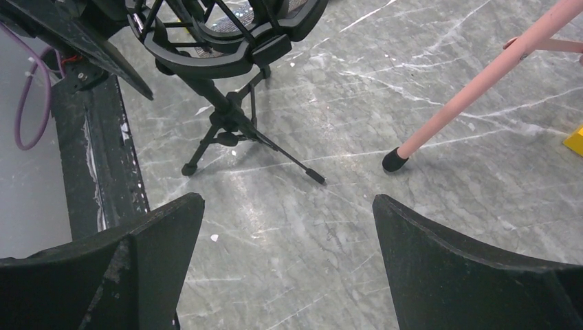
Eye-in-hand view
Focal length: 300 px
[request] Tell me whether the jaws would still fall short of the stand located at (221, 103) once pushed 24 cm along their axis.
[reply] no
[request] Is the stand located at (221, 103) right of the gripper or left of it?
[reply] left
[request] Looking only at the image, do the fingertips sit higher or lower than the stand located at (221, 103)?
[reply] lower
